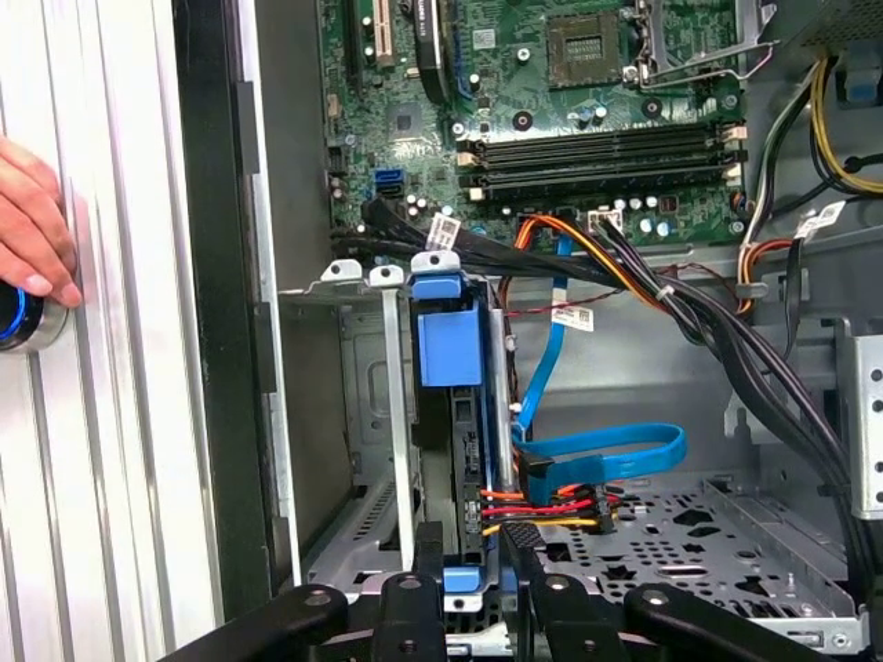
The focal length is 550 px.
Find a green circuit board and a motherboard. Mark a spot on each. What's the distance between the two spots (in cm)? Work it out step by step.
Green circuit board: at (384, 123), depth ~ 33.5 cm
Motherboard: at (489, 113), depth ~ 32.9 cm
Difference in the image plane ~ 6.4 cm
Depth difference = 33.5 - 32.9 = 0.6 cm
Total distance = sqrt(difference in the image plane**2 + depth difference**2) = sqrt(6.4**2 + 0.6**2) = 6.4 cm
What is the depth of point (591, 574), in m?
0.24
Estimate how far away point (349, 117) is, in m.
0.34
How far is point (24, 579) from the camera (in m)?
0.40
